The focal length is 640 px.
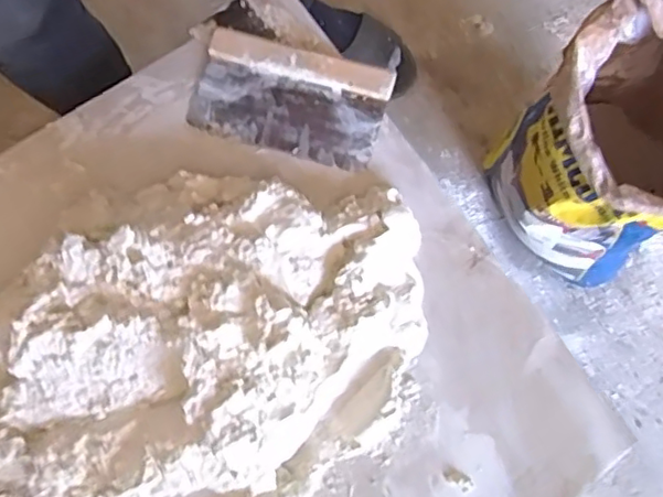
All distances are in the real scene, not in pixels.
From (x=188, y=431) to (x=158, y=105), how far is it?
322 millimetres

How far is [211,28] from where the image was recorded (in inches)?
26.89

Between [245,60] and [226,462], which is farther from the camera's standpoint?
[245,60]

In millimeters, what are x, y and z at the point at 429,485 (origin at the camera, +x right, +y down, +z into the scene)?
(92, 209, 595)

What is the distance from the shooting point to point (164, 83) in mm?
684

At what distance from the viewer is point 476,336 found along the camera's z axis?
612 millimetres

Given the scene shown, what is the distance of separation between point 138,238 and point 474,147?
1.802ft

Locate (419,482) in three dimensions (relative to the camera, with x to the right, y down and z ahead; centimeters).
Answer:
(8.3, 20.6, 59.7)

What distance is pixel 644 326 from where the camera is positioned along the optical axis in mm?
892

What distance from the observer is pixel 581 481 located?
1.882ft

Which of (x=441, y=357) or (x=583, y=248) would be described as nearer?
(x=441, y=357)

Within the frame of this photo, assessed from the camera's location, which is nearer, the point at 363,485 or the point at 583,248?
the point at 363,485

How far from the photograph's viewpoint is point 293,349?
0.567 meters

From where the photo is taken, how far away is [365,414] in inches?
23.54

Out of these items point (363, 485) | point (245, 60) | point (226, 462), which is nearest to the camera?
point (226, 462)

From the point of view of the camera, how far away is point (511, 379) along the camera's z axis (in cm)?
60.4

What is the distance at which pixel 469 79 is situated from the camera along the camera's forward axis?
0.969 metres

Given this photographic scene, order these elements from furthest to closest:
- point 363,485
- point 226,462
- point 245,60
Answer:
point 245,60 → point 363,485 → point 226,462

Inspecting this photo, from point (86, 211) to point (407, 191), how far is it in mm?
293

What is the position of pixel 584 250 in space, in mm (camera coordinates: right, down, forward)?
(296, 3, 721)

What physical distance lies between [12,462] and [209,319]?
7.86 inches

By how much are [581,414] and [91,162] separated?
1.735ft

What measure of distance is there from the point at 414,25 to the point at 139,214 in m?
0.570
